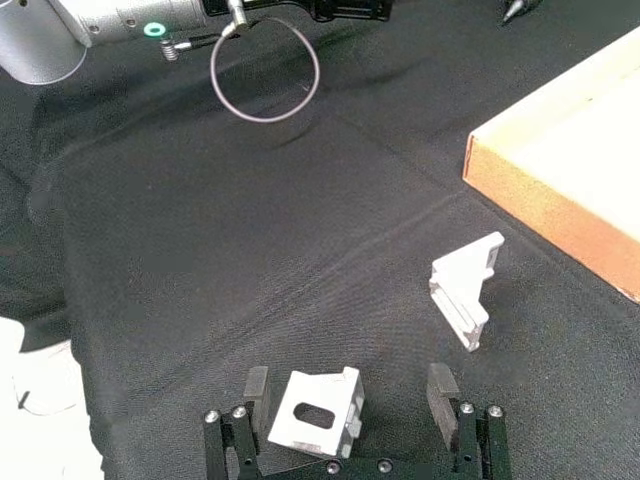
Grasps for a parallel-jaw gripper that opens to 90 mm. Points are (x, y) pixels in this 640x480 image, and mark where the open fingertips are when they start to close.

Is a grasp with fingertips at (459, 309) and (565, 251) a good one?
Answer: No

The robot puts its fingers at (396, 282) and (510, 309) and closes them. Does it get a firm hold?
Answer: Yes

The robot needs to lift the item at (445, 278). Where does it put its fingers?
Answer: [[413, 275], [497, 307]]

